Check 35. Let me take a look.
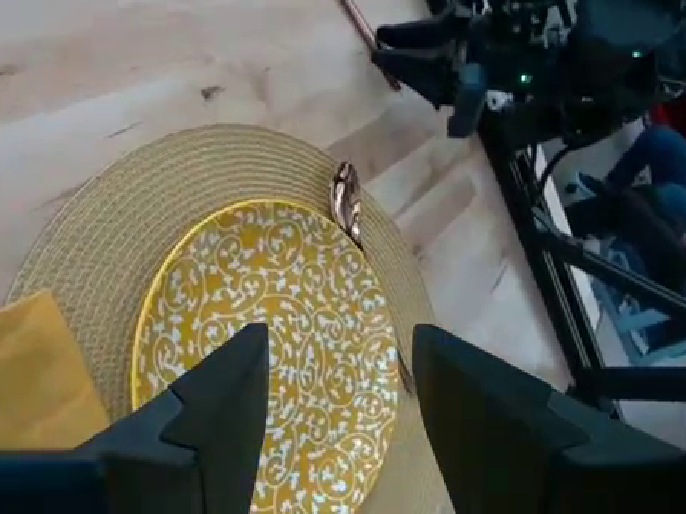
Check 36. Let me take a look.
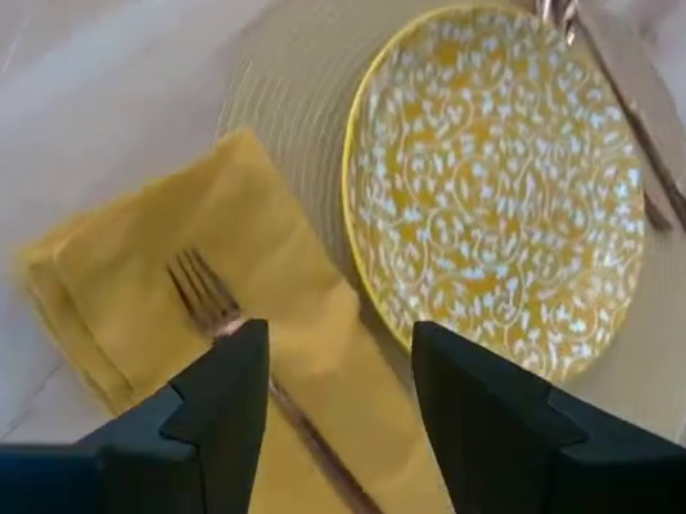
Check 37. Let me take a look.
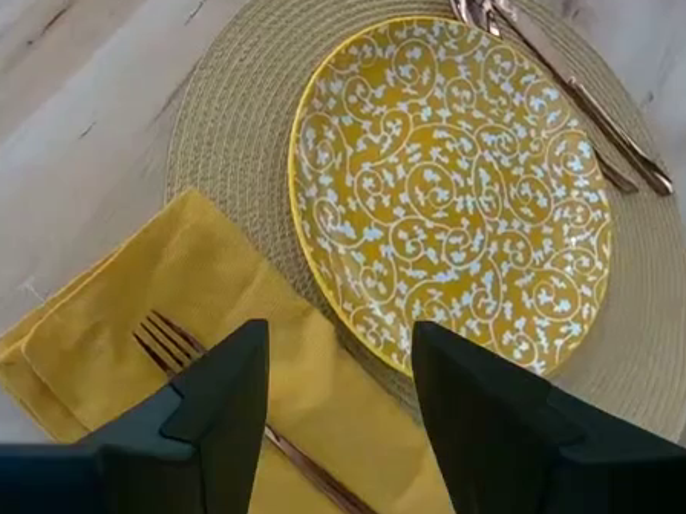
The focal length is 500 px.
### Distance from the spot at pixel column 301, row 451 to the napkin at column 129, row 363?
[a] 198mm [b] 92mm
[b]

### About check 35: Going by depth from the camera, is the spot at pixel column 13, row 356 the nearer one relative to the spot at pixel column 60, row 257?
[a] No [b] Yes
[b]

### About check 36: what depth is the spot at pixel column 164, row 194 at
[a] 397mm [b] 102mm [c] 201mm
[c]

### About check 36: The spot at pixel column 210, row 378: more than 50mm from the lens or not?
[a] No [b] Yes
[b]

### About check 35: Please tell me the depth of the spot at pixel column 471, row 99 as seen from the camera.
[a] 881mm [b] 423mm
[b]

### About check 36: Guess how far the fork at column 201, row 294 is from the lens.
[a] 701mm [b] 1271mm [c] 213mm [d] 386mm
[c]

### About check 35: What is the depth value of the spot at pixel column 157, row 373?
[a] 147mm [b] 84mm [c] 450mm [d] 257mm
[d]

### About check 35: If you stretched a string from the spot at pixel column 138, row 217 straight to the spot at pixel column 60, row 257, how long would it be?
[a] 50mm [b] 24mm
[a]

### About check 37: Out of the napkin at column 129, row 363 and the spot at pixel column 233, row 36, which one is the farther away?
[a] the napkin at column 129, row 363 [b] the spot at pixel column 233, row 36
[b]

